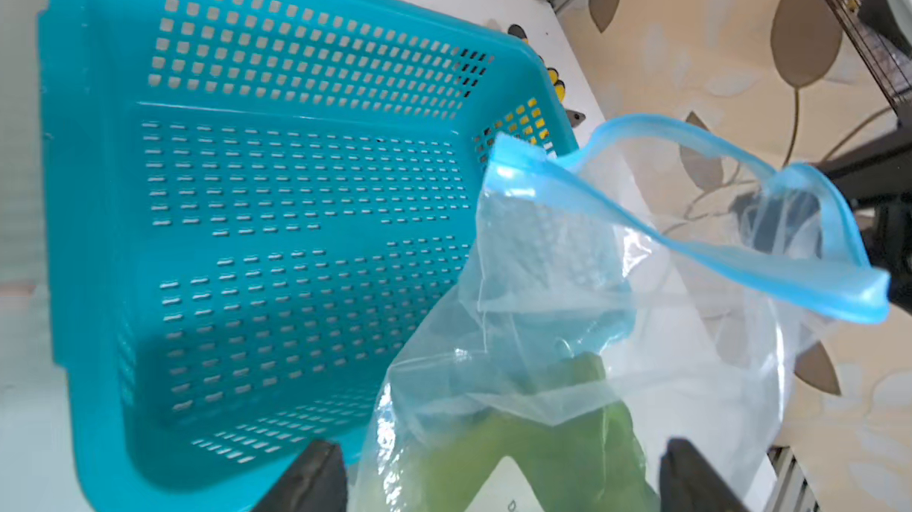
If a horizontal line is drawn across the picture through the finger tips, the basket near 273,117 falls above it.
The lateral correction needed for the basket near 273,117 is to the left.
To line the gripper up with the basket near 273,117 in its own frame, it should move 17.2 centimetres left and 4.0 centimetres down.
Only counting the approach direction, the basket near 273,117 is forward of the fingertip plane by 29.3 centimetres.
